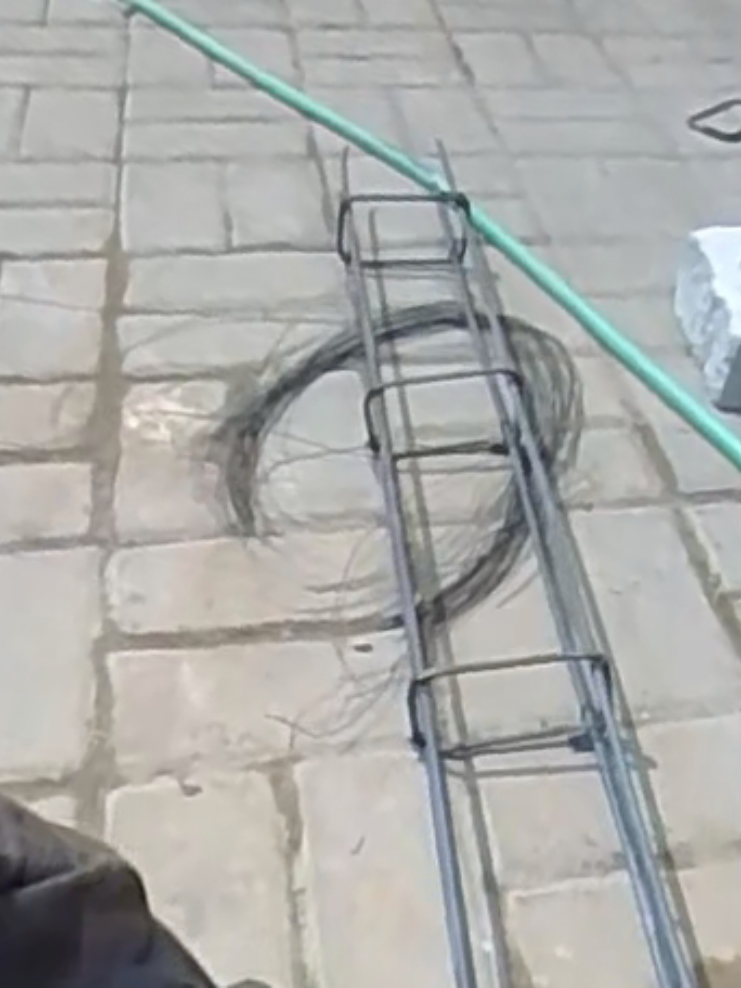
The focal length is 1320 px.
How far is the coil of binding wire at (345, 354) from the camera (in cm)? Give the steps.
Edges: (223, 420), (518, 554)
Real size ≈ 26.3 cm
Size in pixels = √((518 − 223)² + (554 − 420)²) = 324 px
Distance from the camera = focal length × real size / size in pixels = 1320 × 26.3 / 324 = 107.1 cm
